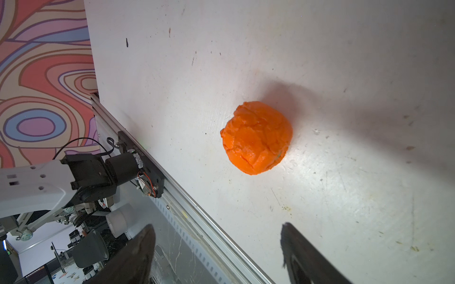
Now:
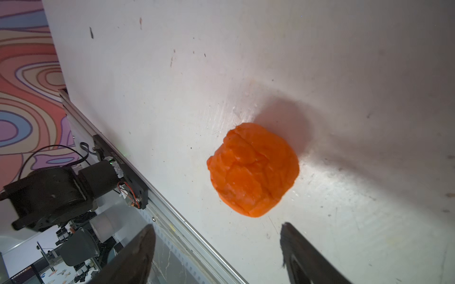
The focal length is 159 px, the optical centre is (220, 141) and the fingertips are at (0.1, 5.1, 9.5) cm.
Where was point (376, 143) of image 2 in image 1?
[352, 111]
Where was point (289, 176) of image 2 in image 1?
[283, 136]
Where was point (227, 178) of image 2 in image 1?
[236, 136]
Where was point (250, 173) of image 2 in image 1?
[253, 131]
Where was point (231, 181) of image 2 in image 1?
[239, 138]
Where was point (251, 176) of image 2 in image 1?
[254, 133]
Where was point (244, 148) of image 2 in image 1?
[249, 115]
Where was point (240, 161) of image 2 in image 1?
[246, 123]
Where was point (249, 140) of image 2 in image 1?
[253, 110]
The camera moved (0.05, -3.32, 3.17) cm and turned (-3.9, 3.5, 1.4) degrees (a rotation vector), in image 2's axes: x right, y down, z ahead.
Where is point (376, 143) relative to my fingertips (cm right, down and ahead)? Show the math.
Match in image 1: (352, 111)
Lens distortion: small
Corrected for the turn = (352, 111) rotated by (3.9, -3.5, -1.4) degrees = (337, 98)
Parallax in y = 98 - 143 = -45 px
Pixels from centre = 98 - 141 = -43 px
Depth = (focal length · move down - pixels from centre · move ahead) / parallax = (159 · (-3.32) - (-43) · 3.17) / (-45) = (-527.88 - (-136.31)) / (-45) = -391.57 / (-45) = 8.7 cm
Right of the camera = (x - centre x) · depth / focal length = (376 - 220) · 8.7 / 159 = 8.5 cm
Down from the camera = (y - centre y) · depth / focal length = (143 - 141) · 8.7 / 159 = 0.1 cm
Offset = (right, down, depth) - fingertips = (8.5, 0.1, 8.7) - (0.1, 5.1, 9.5) = (8.4, -5.0, -0.8) cm
Would the fingertips close on that exact spot? no
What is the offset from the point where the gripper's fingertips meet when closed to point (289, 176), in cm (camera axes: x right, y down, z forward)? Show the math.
Match in image 1: (283, 136)
Lens distortion: small
Corrected for the turn = (283, 136) rotated by (3.9, -3.5, -1.4) degrees = (272, 124)
Parallax in y = 124 - 176 = -52 px
Pixels from centre = 124 - 141 = -17 px
Depth = (focal length · move down - pixels from centre · move ahead) / parallax = (159 · (-3.32) - (-17) · 3.17) / (-52) = (-527.88 - (-53.89)) / (-52) = -473.99 / (-52) = 9.1 cm
Right of the camera = (x - centre x) · depth / focal length = (289 - 220) · 9.1 / 159 = 3.9 cm
Down from the camera = (y - centre y) · depth / focal length = (176 - 141) · 9.1 / 159 = 2.0 cm
Offset = (right, down, depth) - fingertips = (3.9, 2.0, 9.1) - (0.1, 5.1, 9.5) = (3.8, -3.1, -0.4) cm
Would the fingertips close on that exact spot? no
